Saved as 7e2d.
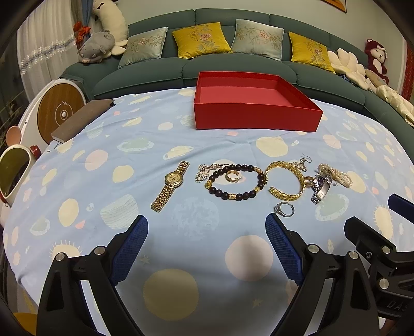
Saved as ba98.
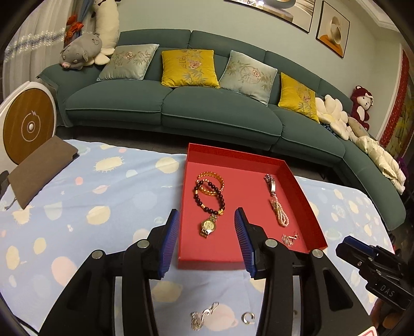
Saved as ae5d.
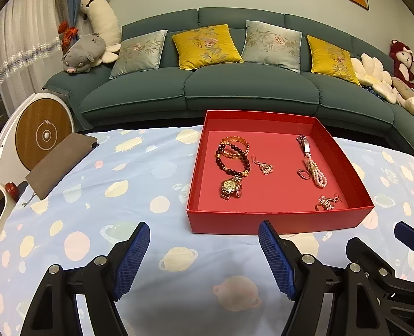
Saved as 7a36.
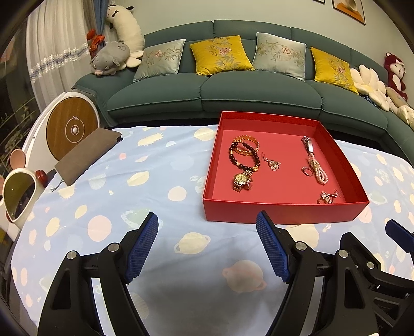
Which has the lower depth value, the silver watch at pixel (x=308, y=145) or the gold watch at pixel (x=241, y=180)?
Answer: I'd say the gold watch.
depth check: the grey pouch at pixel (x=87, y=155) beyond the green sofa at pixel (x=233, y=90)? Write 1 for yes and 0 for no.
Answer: 0
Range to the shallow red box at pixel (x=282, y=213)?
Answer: Roughly 6.7in from the viewpoint.
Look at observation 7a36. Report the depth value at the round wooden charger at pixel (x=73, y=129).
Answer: Around 28.3in.
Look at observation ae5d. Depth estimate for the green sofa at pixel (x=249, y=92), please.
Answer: That's 30.5in.
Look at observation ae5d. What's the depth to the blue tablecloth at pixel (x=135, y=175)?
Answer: It's about 11.3in away.
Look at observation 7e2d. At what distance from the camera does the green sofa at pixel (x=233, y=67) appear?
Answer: 30.6in.
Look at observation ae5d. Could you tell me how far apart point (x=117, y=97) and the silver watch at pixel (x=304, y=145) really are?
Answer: Just about 37.3in.
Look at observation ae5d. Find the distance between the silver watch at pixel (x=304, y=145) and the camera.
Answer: The camera is 12.0in from the silver watch at pixel (x=304, y=145).
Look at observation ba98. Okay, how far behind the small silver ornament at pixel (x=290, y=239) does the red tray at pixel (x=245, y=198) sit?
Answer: by 2.4in
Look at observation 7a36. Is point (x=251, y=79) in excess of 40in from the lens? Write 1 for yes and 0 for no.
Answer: 0
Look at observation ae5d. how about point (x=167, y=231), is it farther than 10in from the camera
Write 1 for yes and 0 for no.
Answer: 0
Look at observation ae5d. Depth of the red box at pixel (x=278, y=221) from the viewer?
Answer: Close to 6.7in.
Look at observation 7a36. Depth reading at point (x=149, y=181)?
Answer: Around 10.5in.
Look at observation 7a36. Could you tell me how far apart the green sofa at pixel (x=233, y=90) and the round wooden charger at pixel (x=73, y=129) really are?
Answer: Best guess: 39.0in.
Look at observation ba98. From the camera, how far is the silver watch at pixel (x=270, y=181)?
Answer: The camera is 13.8in from the silver watch at pixel (x=270, y=181).
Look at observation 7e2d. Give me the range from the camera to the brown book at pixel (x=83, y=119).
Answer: That's 13.3in.
